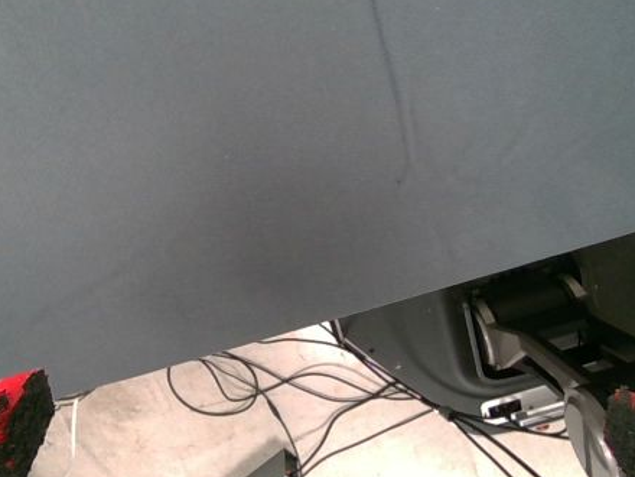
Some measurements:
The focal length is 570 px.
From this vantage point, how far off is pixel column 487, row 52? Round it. Approx. 28 cm.
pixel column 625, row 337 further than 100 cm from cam No.
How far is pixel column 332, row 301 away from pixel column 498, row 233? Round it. Approx. 10 cm.
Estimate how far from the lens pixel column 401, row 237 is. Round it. Approx. 31 cm.
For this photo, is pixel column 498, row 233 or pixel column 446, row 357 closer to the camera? Pixel column 498, row 233.
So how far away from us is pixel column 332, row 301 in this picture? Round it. Approx. 32 cm.
